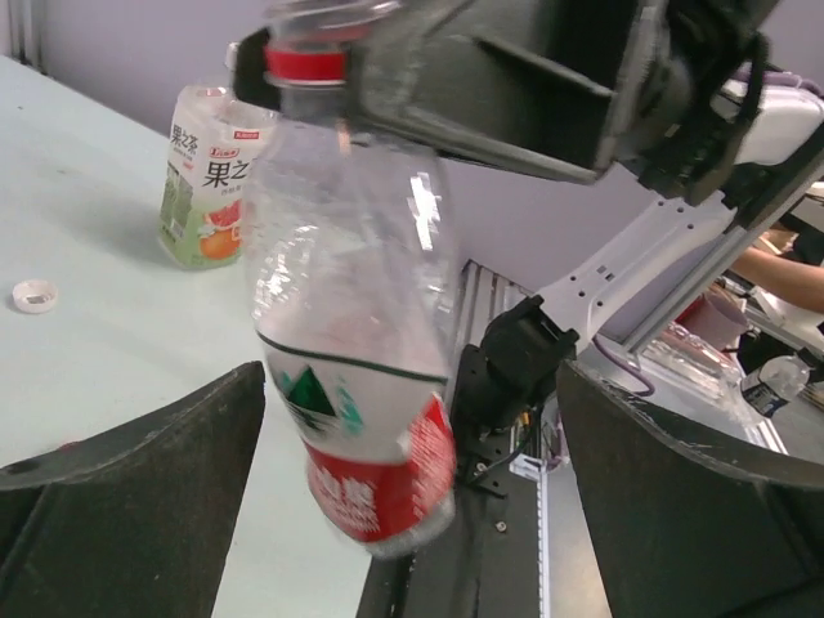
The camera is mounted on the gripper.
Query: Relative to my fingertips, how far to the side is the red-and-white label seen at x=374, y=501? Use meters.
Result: 0.010 left
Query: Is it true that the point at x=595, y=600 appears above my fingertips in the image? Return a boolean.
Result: False
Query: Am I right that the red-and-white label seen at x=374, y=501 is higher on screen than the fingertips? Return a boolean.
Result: False
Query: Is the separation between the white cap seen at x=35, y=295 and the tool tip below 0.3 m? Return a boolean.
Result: False
